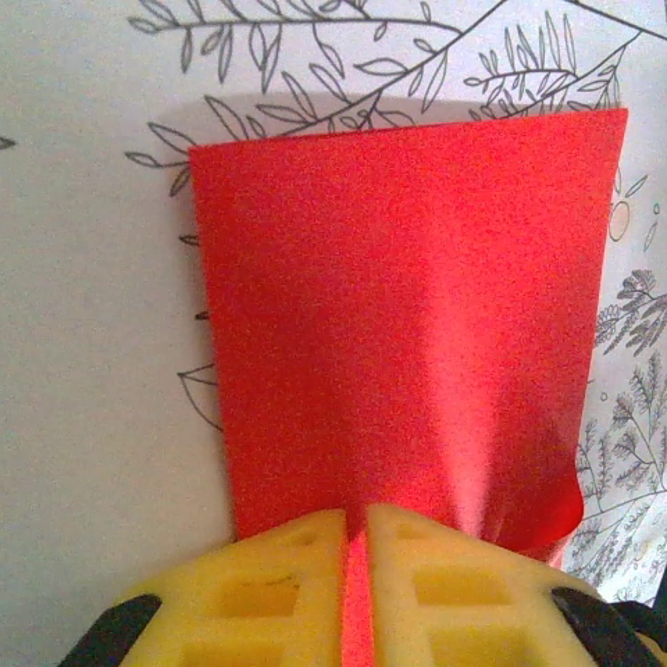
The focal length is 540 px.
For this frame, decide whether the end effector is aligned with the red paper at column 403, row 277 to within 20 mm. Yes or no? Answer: no
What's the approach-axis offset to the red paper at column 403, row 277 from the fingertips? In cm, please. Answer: About 1 cm.
